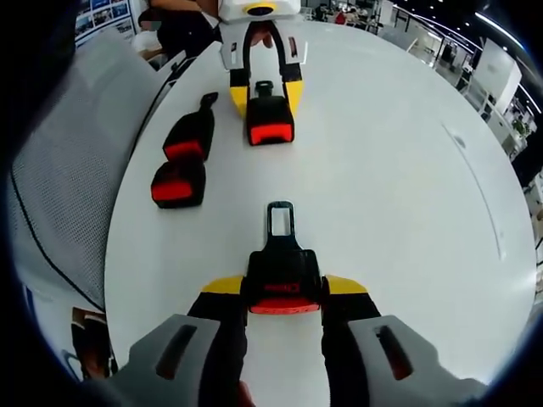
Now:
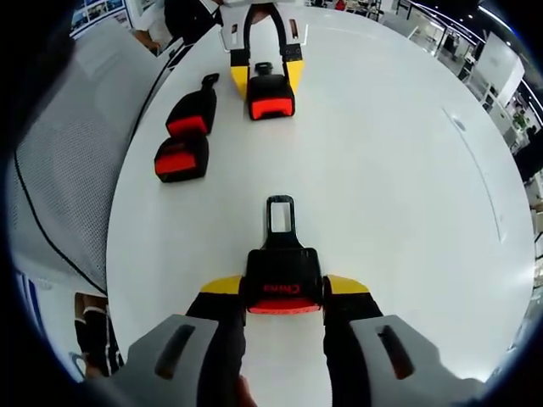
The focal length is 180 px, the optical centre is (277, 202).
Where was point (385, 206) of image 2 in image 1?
[386, 232]
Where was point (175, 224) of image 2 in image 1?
[172, 250]
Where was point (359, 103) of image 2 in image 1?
[360, 124]
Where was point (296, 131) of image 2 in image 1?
[296, 153]
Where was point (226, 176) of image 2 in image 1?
[223, 203]
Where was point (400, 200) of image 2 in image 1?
[401, 225]
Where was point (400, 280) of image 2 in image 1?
[400, 306]
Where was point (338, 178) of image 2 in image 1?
[338, 205]
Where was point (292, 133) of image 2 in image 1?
[292, 156]
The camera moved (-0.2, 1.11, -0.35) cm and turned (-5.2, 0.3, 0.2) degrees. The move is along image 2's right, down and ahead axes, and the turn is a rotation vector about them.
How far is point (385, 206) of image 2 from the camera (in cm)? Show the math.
Match in image 1: (386, 232)
Lens distortion: too large to triangulate
Depth ≈ 15.2 cm
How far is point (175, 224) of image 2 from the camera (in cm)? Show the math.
Match in image 1: (172, 250)
Lens distortion: too large to triangulate
Depth ≈ 14.7 cm
